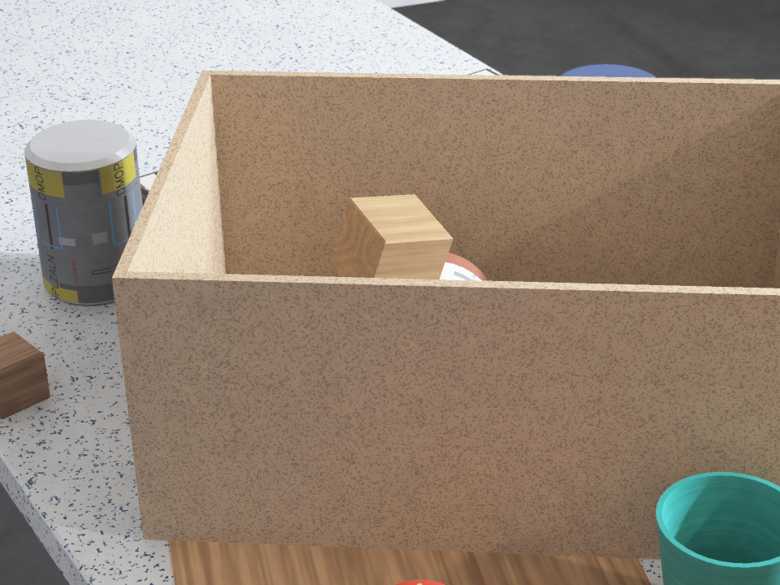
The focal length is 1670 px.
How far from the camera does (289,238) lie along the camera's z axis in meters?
1.119

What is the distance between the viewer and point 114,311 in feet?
3.753

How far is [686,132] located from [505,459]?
285 millimetres

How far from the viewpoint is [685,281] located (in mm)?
1112

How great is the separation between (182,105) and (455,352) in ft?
2.110

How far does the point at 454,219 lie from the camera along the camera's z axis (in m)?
1.102

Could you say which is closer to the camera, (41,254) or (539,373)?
(539,373)

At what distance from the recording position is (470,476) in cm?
89.3

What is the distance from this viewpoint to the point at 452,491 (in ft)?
2.952

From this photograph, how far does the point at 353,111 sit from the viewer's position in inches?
42.02

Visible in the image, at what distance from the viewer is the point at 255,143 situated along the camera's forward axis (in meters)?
1.085

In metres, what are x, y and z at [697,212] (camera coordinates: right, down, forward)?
(0.200, -0.052, 1.085)

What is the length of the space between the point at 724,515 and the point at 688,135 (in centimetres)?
29.1

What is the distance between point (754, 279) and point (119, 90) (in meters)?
0.616

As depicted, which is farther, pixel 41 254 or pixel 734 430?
pixel 41 254

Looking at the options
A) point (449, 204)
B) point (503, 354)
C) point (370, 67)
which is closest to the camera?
point (503, 354)

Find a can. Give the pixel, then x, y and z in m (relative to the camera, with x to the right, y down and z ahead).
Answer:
(83, 205), at (-0.203, -0.057, 1.104)

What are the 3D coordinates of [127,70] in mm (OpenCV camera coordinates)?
(-234, -199, 1496)
